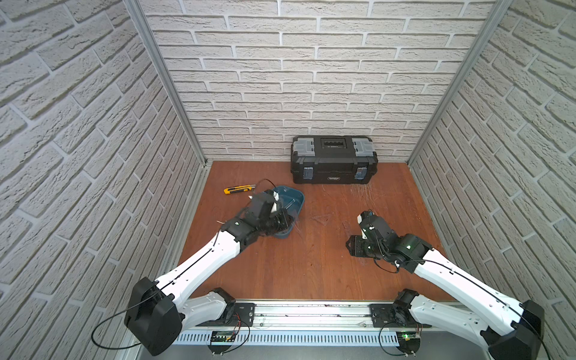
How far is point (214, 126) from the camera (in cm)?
109.8
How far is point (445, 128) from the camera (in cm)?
98.5
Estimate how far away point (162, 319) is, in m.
0.382
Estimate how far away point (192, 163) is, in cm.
116.7
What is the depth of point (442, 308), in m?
0.578
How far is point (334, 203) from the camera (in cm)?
105.5
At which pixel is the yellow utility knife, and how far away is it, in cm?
(244, 188), 109.3 cm
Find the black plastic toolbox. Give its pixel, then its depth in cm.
(315, 159), 100.2 cm
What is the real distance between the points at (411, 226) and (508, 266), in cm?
33.8
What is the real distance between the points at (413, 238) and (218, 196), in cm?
86.5
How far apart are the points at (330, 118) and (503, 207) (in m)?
0.734
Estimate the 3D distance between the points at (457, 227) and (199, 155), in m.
1.302
